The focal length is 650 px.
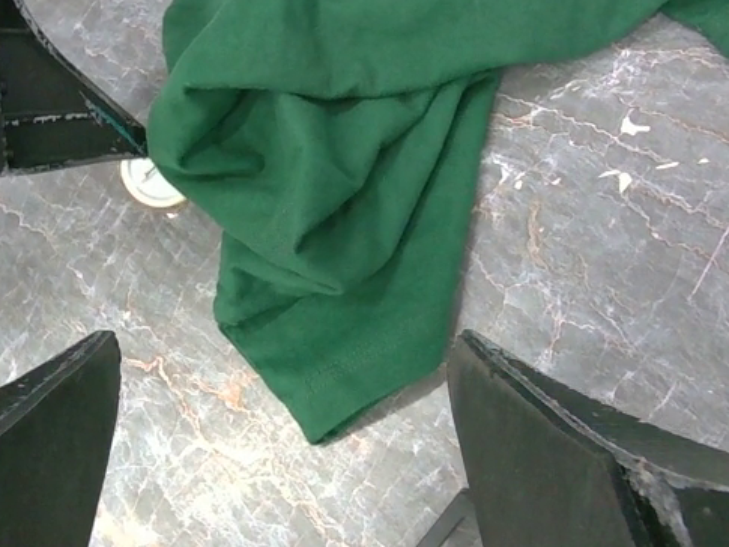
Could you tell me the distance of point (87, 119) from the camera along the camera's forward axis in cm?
30.2

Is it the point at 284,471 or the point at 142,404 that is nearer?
the point at 284,471

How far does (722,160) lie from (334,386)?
183 mm

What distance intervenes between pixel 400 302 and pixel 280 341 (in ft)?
0.192

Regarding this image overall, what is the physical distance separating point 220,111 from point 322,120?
0.047m

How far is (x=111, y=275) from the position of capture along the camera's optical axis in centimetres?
34.6

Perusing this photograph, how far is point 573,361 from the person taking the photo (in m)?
0.272

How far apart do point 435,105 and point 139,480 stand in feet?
0.744

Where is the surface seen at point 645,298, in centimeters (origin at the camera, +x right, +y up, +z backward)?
(11.0, -1.0, -27.1)

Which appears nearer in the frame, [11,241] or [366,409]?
[366,409]

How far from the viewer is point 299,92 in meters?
0.282

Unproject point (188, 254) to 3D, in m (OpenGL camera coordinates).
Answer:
(-0.093, 0.010, -0.335)

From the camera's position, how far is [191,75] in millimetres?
267

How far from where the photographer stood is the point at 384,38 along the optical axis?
28.7 cm

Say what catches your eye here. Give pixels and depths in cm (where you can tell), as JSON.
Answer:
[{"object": "pale disc", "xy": [149, 184]}, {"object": "hem", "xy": [332, 343], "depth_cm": 28.8}]

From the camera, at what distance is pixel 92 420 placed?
0.121 meters

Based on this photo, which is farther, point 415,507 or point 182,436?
point 182,436

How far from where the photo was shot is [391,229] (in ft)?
0.933
